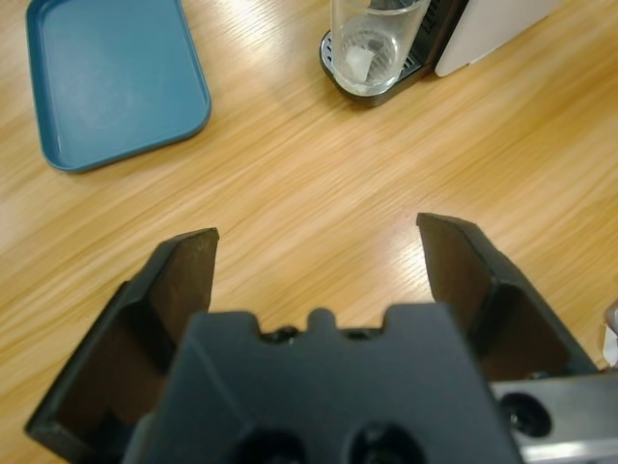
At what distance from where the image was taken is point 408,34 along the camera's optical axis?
0.684ft

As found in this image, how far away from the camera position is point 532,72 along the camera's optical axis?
0.294 m

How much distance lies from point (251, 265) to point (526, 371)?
0.737 ft

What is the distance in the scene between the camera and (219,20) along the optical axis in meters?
0.305

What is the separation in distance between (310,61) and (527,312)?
1.033ft

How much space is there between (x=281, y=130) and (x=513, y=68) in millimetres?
251

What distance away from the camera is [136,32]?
302 mm

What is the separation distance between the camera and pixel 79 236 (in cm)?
26.9

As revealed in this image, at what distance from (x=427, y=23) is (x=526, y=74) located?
0.453ft

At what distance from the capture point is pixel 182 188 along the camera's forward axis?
27.6 cm

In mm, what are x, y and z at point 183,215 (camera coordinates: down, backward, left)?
(-34, -272, 125)

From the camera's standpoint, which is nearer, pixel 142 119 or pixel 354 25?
pixel 354 25

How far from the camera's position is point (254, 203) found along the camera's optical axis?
274 mm

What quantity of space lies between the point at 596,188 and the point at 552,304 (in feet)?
0.415

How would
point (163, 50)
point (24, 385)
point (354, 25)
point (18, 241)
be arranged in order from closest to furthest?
point (354, 25)
point (24, 385)
point (18, 241)
point (163, 50)

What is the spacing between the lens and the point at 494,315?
0.259 feet

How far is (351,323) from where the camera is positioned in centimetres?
25.6

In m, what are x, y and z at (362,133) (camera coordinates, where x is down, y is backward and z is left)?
(-0.116, -0.284, -0.047)

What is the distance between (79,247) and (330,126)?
0.266 metres

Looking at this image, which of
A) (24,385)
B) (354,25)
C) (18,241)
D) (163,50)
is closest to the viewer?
(354,25)

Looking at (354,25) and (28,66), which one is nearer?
(354,25)

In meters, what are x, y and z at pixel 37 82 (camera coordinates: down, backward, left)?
(-0.176, -0.288, 0.292)

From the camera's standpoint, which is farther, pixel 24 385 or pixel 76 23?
pixel 76 23
